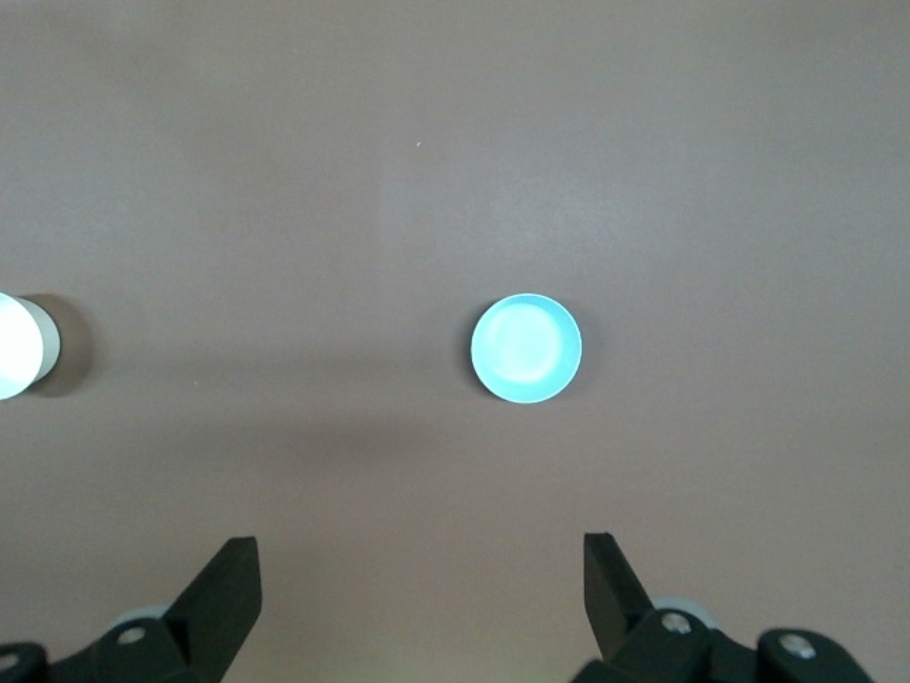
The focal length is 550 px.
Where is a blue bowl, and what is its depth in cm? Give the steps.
Location: (526, 342)
Edge pixels: (526, 293), (526, 403)
Size in pixels = 403 - 293 = 110 px
Actual size ~ 12.3 cm
Depth = focal length * actual size / size in pixels = 550 * 12.3 / 110 = 61.5 cm
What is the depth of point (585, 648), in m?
0.70
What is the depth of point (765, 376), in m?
0.65
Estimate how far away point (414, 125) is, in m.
0.61
